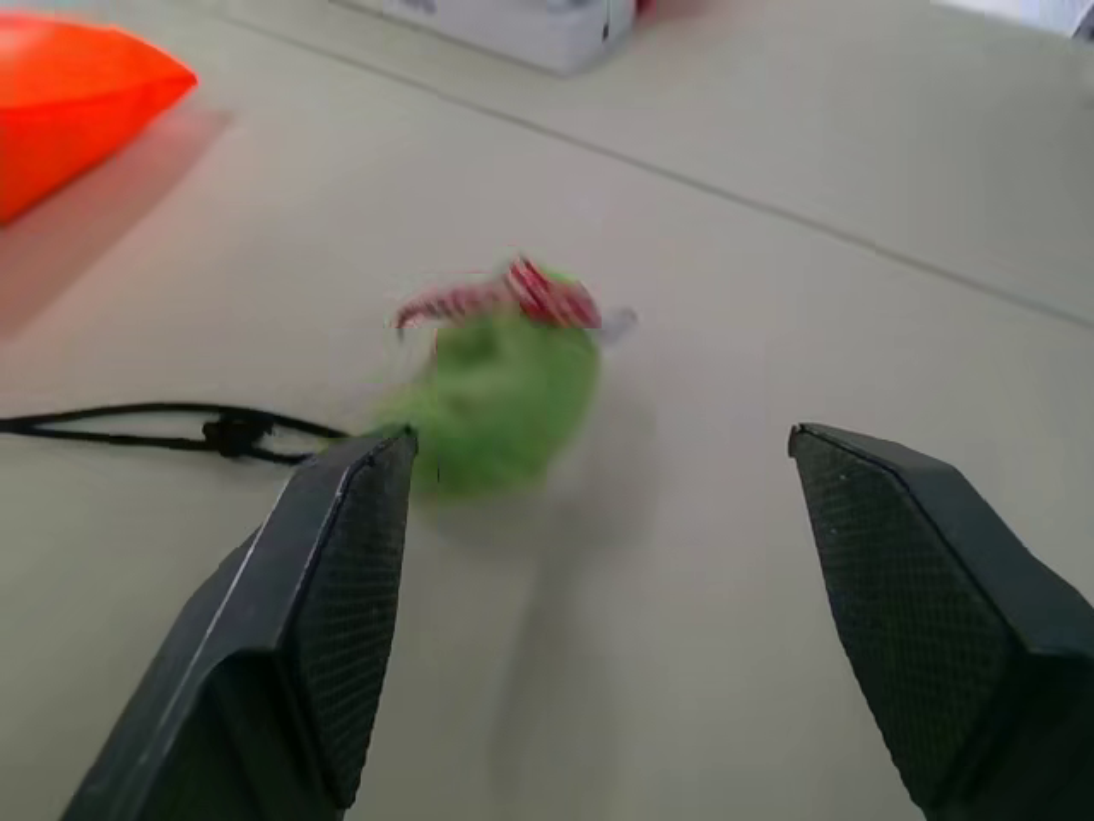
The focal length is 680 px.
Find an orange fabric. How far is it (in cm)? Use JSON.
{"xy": [81, 86], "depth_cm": 22.4}
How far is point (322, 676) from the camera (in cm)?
6.2
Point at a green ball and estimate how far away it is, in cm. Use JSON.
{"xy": [503, 394], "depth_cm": 14.5}
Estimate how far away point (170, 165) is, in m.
0.25
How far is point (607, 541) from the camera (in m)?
0.16
